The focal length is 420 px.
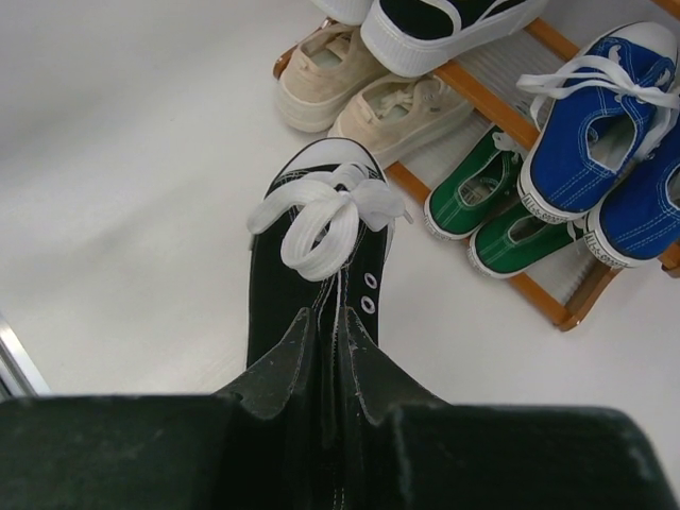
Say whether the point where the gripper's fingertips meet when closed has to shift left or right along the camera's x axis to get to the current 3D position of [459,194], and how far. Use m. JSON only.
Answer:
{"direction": "right", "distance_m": 0.128}

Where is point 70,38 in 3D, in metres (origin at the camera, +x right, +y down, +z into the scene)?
(-0.358, -0.292, 0.546)

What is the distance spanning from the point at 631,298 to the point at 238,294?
493mm

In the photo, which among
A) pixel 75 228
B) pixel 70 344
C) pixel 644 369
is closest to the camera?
pixel 70 344

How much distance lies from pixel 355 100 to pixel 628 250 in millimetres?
296

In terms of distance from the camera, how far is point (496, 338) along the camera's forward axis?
49.0 centimetres

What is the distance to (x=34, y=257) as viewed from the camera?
45.3 cm

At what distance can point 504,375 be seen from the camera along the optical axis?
47.8 cm

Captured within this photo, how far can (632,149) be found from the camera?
0.32 metres

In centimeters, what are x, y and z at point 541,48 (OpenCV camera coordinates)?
(21.6, -22.5, 44.1)

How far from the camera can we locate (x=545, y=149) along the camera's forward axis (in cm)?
34.9

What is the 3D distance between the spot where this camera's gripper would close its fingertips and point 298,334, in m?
0.04

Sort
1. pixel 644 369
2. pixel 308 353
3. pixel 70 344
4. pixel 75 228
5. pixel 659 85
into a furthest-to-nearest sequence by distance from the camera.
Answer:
pixel 644 369
pixel 75 228
pixel 70 344
pixel 659 85
pixel 308 353

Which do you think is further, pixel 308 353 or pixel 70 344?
pixel 70 344

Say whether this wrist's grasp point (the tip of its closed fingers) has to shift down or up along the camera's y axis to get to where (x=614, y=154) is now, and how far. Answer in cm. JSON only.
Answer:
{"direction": "up", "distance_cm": 10.1}

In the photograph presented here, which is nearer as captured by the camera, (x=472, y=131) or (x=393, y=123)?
(x=393, y=123)

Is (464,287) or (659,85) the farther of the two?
(464,287)

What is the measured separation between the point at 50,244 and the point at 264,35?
39.2 centimetres

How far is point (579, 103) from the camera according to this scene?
346 millimetres

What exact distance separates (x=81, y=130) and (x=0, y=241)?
15.9 centimetres

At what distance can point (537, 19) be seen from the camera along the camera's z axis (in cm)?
44.2

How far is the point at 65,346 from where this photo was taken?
1.409ft

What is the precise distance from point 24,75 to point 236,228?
0.34 m

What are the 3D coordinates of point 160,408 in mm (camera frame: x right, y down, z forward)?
(-15, 12, 34)

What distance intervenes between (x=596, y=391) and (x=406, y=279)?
25.9 centimetres

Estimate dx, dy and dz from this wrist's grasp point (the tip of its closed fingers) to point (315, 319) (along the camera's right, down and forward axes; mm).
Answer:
(-4, -2, -26)

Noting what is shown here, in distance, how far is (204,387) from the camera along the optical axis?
43.4 centimetres
